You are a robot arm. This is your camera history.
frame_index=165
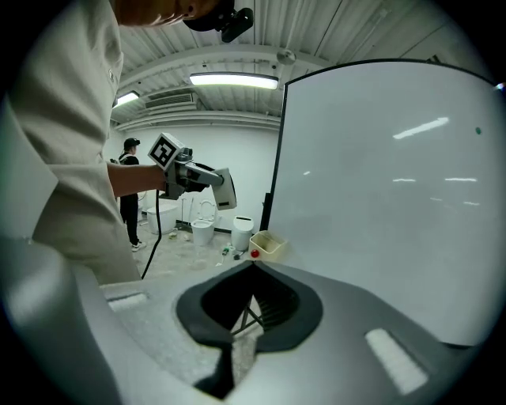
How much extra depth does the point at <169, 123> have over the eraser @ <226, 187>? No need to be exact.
2083 mm
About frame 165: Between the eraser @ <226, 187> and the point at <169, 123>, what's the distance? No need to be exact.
3600 mm
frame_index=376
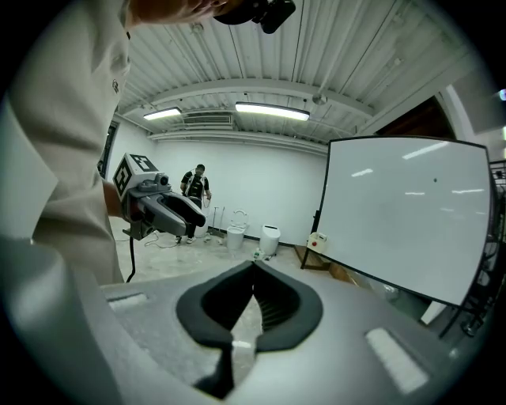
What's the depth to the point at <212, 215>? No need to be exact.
3101 mm
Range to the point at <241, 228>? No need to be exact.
2554 mm
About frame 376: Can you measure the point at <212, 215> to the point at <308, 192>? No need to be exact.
2621 mm
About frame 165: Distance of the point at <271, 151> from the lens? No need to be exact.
2579 mm
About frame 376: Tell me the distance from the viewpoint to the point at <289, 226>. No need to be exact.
2952 mm
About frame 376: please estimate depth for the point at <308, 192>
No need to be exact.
2912 mm
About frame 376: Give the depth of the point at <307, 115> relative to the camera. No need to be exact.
1531 mm
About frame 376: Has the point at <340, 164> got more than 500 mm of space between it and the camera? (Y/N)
Y
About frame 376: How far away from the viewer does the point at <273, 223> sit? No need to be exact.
2984 mm
